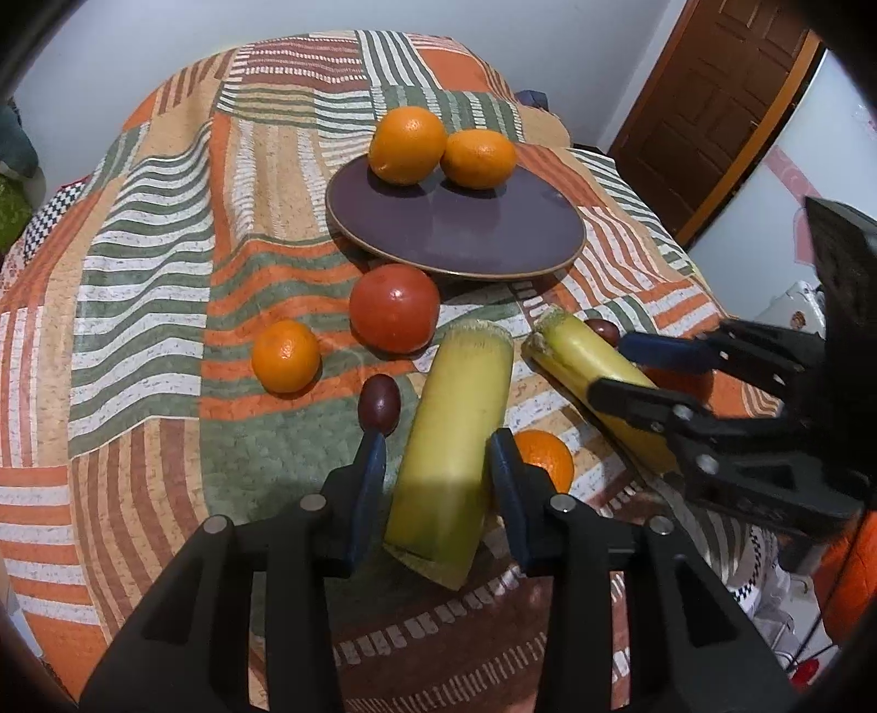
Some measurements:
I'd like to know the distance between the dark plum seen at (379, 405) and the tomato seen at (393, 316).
approximately 42 millimeters
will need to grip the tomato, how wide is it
approximately 45 millimeters
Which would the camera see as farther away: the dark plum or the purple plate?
the purple plate
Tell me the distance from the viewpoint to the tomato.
approximately 154 millimeters
